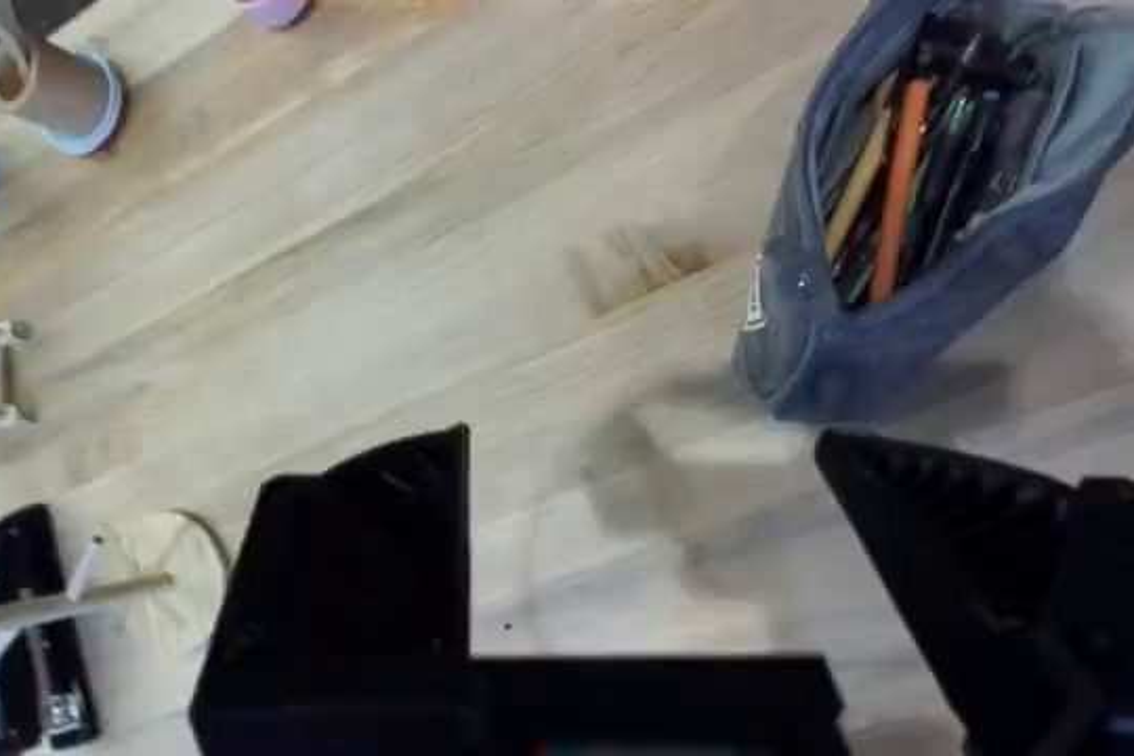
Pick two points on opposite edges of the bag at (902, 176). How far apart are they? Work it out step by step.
Real size ≈ 12.3 cm
Edges: (802, 110), (1040, 268)
Size in pixels = √((1040 - 802)² + (268 - 110)²) = 286 px
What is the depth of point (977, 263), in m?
0.33
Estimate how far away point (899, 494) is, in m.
0.17
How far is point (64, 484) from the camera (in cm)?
60.5
